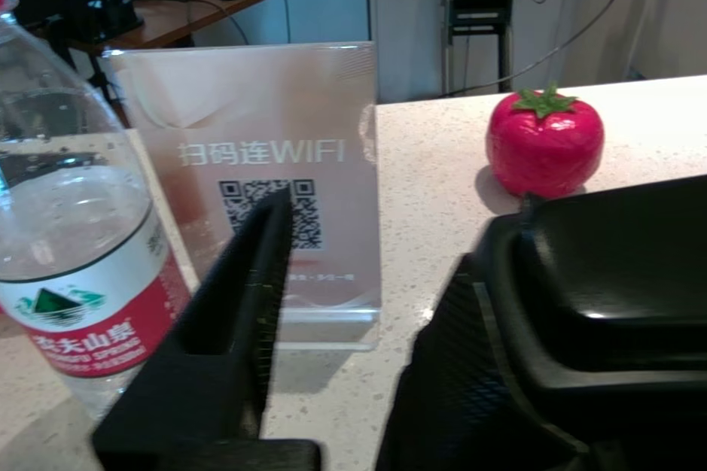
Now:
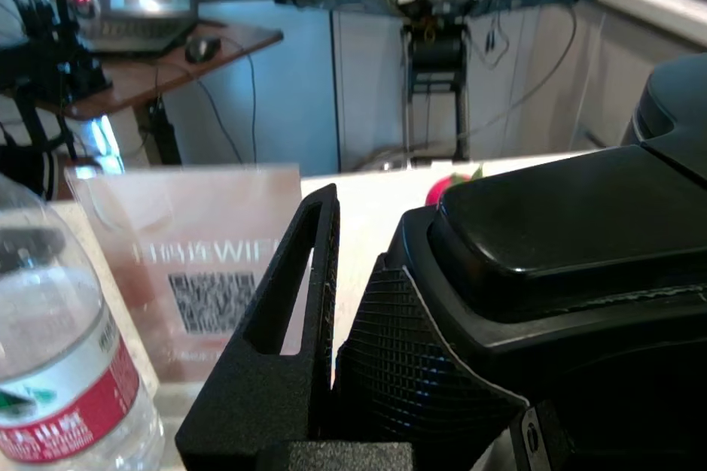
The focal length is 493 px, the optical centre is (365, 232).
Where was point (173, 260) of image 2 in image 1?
[225, 160]
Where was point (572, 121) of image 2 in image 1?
[623, 64]
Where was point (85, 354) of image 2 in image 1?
[133, 255]
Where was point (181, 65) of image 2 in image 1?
[213, 2]
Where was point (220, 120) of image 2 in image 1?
hidden
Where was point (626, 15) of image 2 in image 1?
out of view
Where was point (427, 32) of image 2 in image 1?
out of view
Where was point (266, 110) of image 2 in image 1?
hidden
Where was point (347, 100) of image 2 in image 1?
[382, 43]
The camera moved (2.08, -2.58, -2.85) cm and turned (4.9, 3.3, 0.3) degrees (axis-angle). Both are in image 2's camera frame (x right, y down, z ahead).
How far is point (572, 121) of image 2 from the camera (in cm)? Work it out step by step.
In image 1: (623, 64)
Lens distortion: small
Corrected for the turn = (623, 64) rotated by (-4.9, -3.3, -0.3) degrees = (581, 113)
Parallax in x = 581 - 572 = 9 px, too small to triangulate
Depth ≈ 147.6 cm
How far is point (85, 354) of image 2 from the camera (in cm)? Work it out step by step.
In image 1: (133, 255)
Lens distortion: small
Corrected for the turn = (133, 255) rotated by (-4.9, -3.3, -0.3) degrees = (96, 300)
Parallax in y = 300 - 354 = -54 px
Pixels from centre = 300 - 232 = 68 px
Depth = (focal length · move down - pixels from centre · move ahead) / parallax = (493 · (-2.58) - 68 · (-2.85)) / (-54) = (-1271.94 - (-193.8)) / (-54) = -1078.14 / (-54) = 20.0 cm
